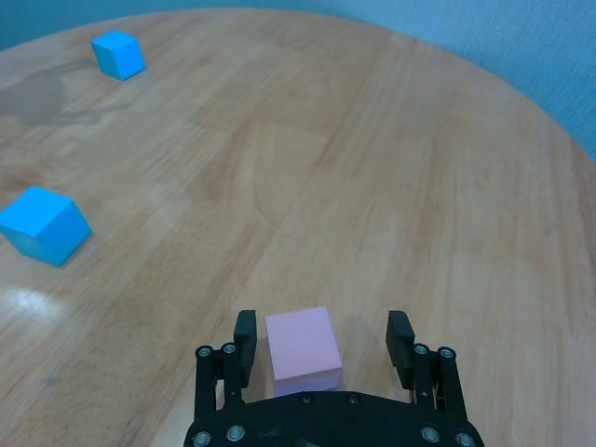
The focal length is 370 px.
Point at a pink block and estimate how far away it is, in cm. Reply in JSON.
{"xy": [304, 348], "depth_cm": 16.2}
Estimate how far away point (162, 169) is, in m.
0.277
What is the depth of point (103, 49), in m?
0.337
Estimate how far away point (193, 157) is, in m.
0.287
